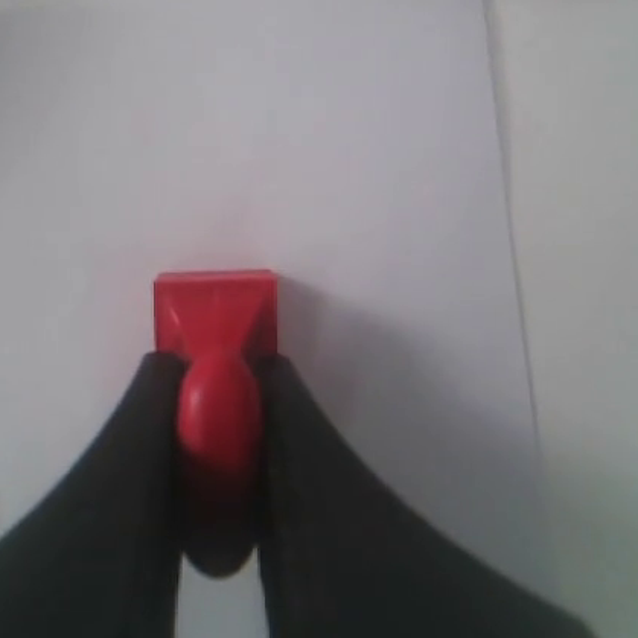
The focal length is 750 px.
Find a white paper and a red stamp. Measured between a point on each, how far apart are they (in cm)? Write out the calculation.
White paper: at (216, 143), depth ~ 13.5 cm
Red stamp: at (213, 314), depth ~ 11.7 cm
Offset across the image ~ 2.9 cm
Depth offset = 13.5 - 11.7 = 1.8 cm
Distance = sqrt(offset across the image**2 + depth offset**2) = sqrt(2.9**2 + 1.8**2) = 3.4 cm
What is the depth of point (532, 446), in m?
0.13
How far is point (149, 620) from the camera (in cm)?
7.5
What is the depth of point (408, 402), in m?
0.13
